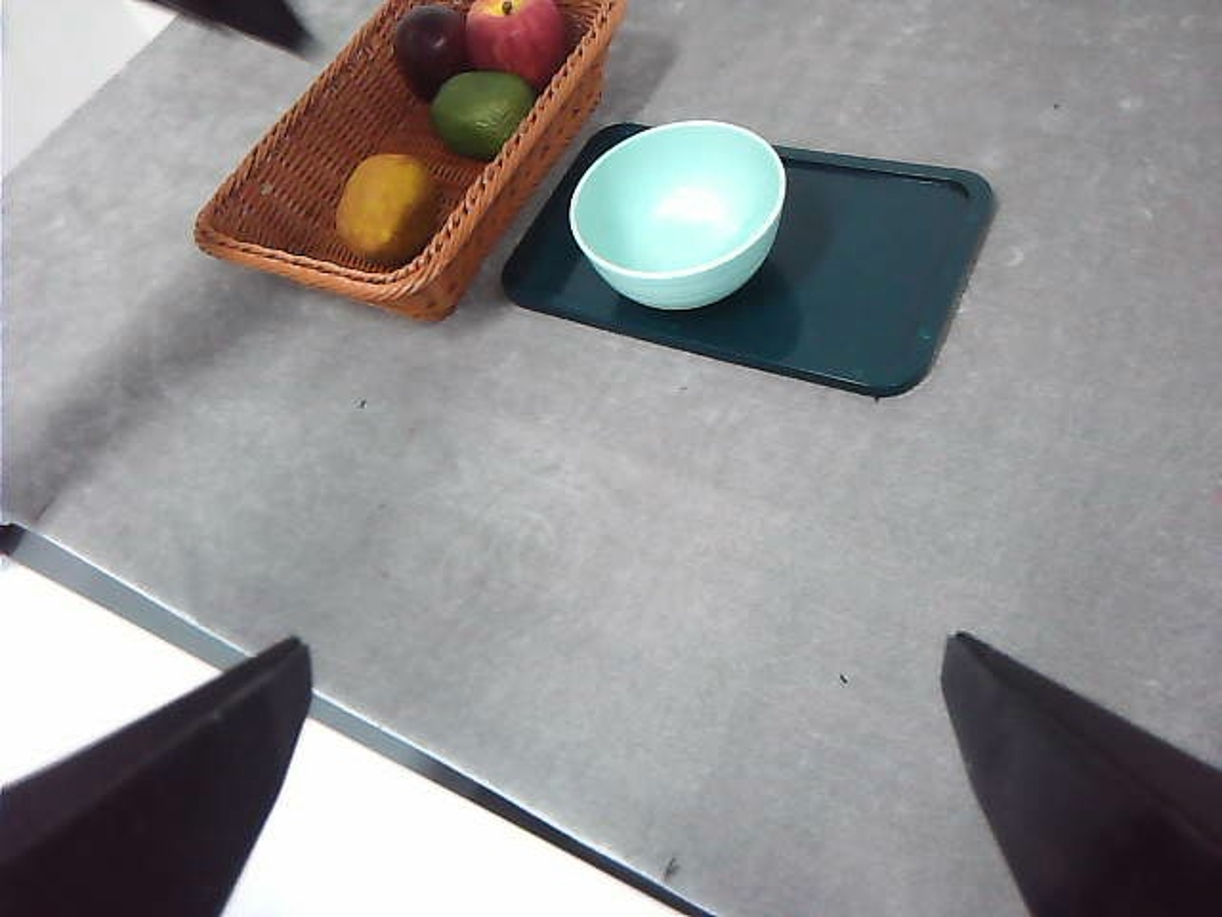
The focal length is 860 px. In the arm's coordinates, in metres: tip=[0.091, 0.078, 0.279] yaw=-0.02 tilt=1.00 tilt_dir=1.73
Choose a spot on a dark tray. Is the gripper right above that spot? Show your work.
Dark tray: pixel (879, 285)
Spot straight below the gripper: (805, 910)
Error right in the picture: about 0.076 m
Error up in the picture: about 0.307 m
Picture right, in the arm's axes = (cos(yaw), sin(yaw)) = (cos(-0.02), sin(-0.02)) = (1.000, -0.020)
Picture up, in the arm's axes = (-sin(yaw), cos(yaw)) = (0.020, 1.000)
Move = error right * picture right + error up * picture up = 0.076 * (1.000, -0.020) + 0.307 * (0.020, 1.000) = (0.082, 0.305) m
New position = tip + move = (0.091, 0.078) + (0.082, 0.305) = (0.173, 0.383) m
Distance to move = sqrt(0.082^2 + 0.305^2) = 0.316 m
Lined up (within 0.02 m)? 0.316 >= 0.02, so no
